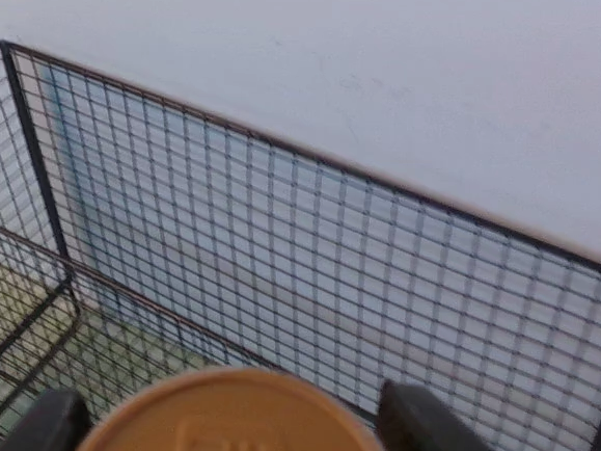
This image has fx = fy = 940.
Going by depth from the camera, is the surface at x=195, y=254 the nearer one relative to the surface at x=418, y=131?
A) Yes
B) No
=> B) No
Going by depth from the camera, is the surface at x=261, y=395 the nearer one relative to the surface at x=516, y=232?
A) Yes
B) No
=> A) Yes
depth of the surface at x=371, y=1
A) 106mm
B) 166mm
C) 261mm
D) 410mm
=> D) 410mm
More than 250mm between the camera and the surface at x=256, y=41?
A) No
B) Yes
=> B) Yes
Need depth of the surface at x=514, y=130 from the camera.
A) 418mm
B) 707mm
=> A) 418mm
